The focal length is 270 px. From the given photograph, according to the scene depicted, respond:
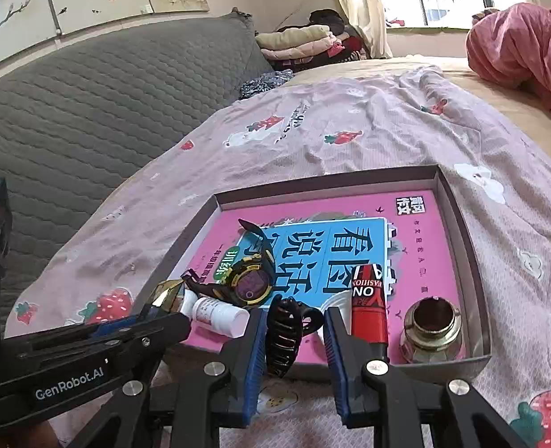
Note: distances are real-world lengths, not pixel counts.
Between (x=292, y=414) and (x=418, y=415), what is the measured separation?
136mm

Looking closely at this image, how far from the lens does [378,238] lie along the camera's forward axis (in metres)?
0.25

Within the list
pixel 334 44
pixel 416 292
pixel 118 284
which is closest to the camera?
pixel 416 292

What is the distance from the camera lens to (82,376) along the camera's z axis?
0.07 meters

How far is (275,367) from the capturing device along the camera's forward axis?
10.9cm

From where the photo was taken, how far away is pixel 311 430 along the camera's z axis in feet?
0.46

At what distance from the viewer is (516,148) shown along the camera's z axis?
26.5 centimetres

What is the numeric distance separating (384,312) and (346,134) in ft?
1.34

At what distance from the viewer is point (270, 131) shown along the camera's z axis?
63.7cm

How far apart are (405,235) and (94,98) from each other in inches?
36.30

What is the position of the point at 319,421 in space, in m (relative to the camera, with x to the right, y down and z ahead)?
(0.027, 0.129, 0.143)

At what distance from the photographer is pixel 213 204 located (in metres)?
0.39

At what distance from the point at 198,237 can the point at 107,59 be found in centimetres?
85.3

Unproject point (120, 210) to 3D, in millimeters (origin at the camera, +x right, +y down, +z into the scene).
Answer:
(-355, -37, 553)

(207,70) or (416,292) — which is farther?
(207,70)

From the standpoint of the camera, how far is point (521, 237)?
0.18 metres

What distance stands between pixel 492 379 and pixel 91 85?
42.04 inches

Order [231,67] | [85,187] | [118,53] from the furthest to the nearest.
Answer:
[231,67]
[118,53]
[85,187]

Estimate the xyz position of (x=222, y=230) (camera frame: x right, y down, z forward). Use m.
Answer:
(-0.071, 0.008, 0.357)

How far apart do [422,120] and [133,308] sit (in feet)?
1.88

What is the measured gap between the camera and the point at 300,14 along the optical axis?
2104 mm

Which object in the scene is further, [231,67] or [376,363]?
[231,67]

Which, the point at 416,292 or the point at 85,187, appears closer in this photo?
the point at 416,292
